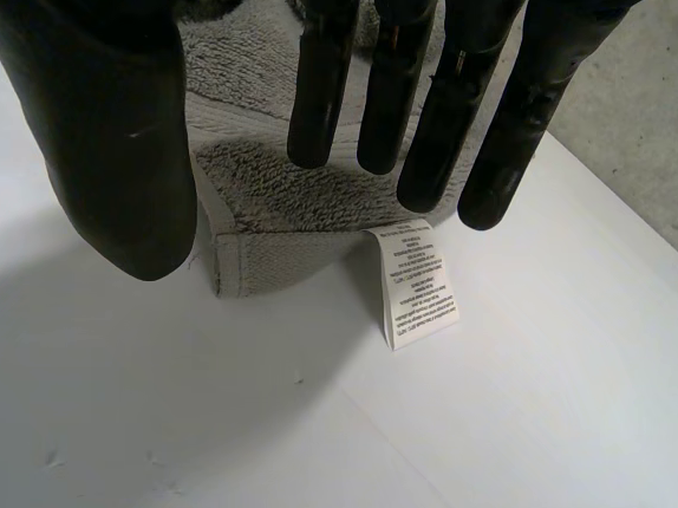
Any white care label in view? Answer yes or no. Yes
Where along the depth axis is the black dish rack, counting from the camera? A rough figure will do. Black dish rack not found
